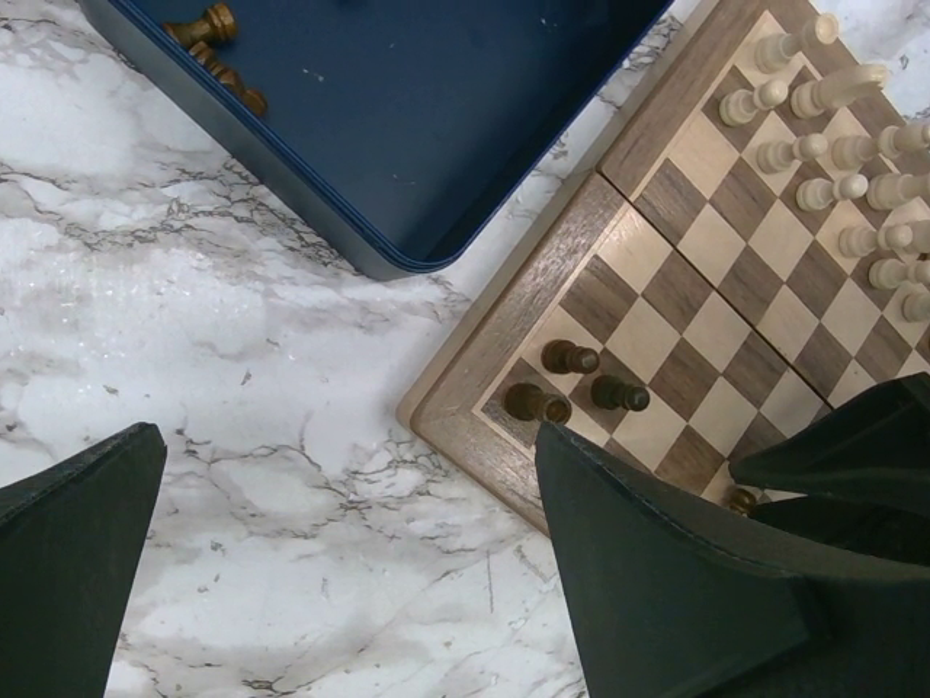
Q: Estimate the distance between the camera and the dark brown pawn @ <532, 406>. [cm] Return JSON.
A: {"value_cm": 26.7}
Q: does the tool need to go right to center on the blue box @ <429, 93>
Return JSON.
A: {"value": true}
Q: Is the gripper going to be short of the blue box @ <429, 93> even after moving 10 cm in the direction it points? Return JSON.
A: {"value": true}
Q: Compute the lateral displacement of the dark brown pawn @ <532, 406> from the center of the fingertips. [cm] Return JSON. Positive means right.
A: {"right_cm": 7.3}
